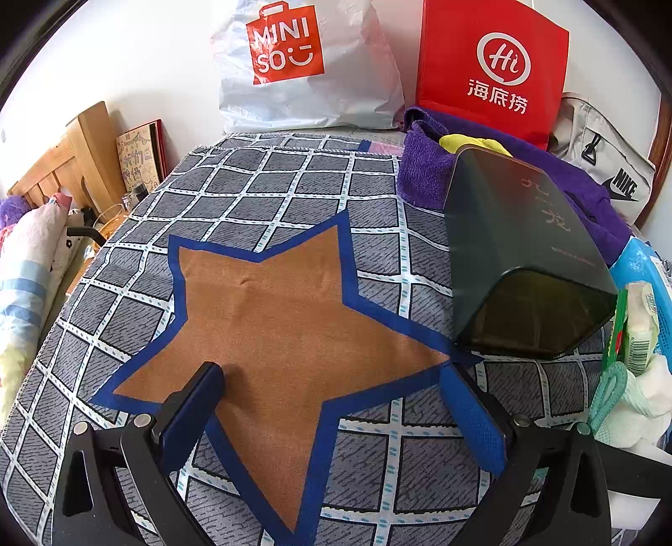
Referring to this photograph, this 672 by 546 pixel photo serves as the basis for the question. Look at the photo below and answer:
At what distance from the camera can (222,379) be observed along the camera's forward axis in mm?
102

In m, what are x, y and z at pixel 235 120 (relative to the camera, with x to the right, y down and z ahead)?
(-0.135, -0.240, 0.286)

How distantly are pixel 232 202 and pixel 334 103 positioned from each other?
7.06 inches

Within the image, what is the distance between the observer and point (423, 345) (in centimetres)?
11.7

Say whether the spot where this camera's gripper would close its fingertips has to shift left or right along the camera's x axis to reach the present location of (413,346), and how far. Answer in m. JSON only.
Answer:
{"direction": "right", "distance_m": 0.039}

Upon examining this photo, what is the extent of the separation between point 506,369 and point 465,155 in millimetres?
129

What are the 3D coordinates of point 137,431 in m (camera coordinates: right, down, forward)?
(-0.061, 0.044, 0.055)

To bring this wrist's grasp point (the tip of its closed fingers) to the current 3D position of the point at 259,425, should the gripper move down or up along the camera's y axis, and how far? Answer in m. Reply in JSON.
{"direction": "down", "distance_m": 0.021}

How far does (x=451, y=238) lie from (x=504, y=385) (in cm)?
9.6

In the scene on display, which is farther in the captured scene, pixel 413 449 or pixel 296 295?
pixel 296 295

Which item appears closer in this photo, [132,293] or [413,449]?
[413,449]

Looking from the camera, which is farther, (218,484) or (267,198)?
(267,198)

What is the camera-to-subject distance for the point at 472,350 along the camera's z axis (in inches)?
4.52

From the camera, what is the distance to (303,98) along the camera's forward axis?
0.236 metres

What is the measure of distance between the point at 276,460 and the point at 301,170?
0.220 metres

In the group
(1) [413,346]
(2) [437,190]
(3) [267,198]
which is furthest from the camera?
(3) [267,198]

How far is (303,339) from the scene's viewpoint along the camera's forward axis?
0.119m

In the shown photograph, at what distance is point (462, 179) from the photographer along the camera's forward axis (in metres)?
0.130

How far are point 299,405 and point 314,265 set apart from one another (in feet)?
0.254

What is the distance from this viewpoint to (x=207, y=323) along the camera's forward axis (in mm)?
122

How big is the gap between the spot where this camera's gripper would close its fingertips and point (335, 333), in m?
0.018

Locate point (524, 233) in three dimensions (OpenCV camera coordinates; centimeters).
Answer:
(7.6, -2.3, 7.9)

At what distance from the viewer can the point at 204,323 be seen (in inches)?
4.80

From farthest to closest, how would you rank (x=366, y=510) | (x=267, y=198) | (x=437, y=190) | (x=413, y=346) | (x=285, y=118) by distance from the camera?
(x=285, y=118)
(x=267, y=198)
(x=437, y=190)
(x=413, y=346)
(x=366, y=510)

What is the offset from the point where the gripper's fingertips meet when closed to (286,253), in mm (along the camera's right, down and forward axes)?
(-27, -58, 21)

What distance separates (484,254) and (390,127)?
10.93 inches

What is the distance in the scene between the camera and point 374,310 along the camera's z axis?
0.128 m
